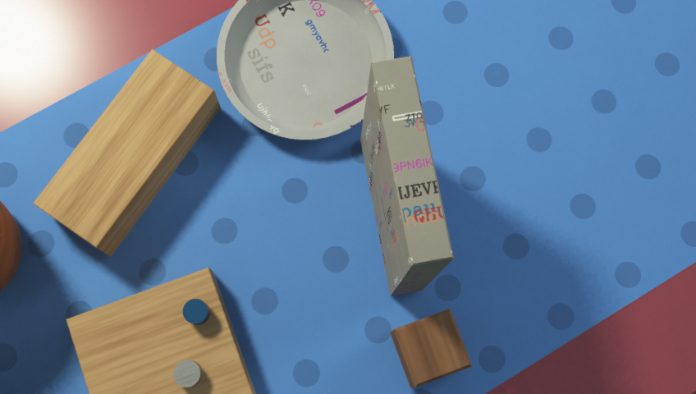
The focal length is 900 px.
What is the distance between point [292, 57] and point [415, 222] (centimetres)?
18.5
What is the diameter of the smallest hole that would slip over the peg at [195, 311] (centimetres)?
1.3
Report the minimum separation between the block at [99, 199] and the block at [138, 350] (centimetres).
2.9
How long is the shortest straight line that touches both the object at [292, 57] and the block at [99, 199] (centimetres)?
0.6
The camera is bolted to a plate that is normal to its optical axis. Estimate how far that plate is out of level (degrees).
12
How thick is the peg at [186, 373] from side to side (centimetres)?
1.4
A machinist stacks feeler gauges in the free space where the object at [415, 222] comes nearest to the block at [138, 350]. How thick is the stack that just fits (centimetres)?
8.9
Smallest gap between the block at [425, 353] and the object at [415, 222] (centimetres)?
1.6
